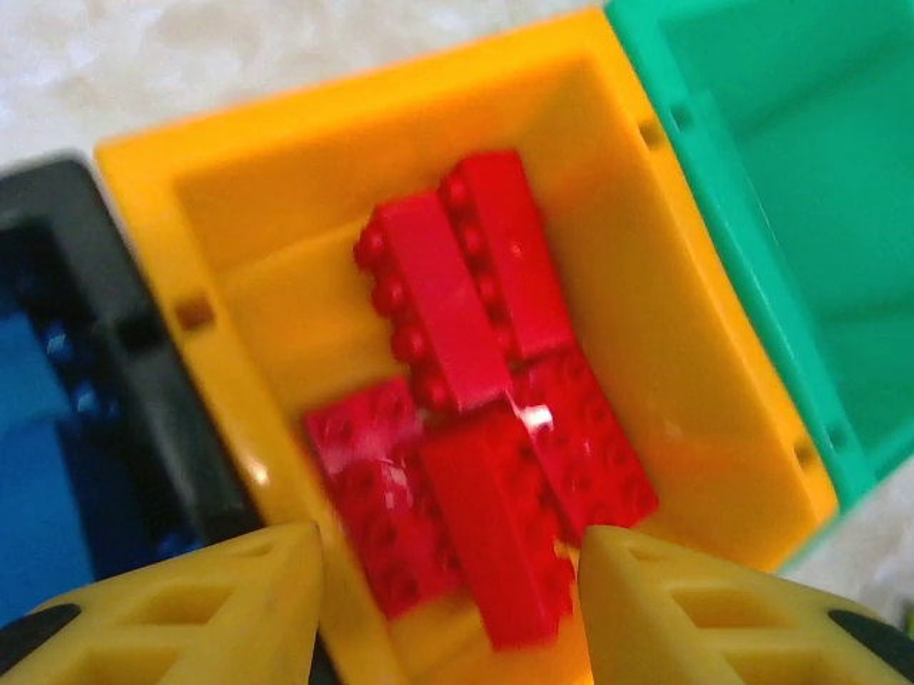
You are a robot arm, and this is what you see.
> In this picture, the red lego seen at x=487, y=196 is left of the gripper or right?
I'd say right.
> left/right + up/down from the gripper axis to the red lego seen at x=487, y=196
The gripper should go 1.0 cm to the right and 3.9 cm up.
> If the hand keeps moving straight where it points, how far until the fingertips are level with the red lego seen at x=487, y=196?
10.2 cm ahead.
